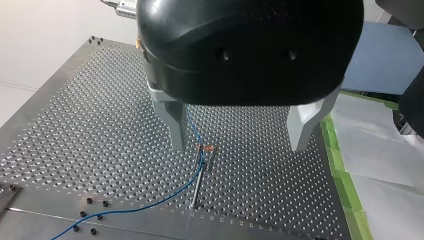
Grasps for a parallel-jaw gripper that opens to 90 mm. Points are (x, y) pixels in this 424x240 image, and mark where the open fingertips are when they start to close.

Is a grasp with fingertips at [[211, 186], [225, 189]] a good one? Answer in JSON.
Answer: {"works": false, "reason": "misses"}

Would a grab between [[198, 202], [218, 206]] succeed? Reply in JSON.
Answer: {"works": false, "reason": "misses"}

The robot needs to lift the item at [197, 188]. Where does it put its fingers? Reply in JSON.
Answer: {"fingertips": [[190, 187], [204, 191]]}

